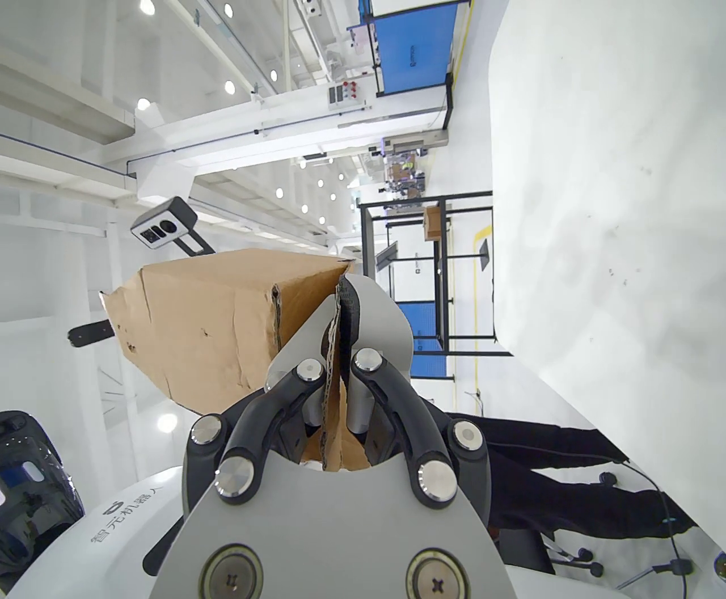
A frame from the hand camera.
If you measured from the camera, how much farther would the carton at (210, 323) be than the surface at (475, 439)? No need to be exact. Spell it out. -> thirty-six millimetres
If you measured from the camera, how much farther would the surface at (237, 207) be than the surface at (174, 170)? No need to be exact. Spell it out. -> one thousand two hundred fifty-nine millimetres
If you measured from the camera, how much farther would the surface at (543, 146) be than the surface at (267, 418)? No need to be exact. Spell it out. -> two hundred eighty-one millimetres
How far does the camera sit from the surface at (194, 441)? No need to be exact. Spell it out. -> sixty-six millimetres
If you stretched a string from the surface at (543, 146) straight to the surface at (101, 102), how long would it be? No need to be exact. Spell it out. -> three thousand nine hundred sixty millimetres
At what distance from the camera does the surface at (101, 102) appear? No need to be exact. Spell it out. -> two thousand five hundred twenty-eight millimetres
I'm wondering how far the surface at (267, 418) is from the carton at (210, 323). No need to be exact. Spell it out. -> fifty-four millimetres
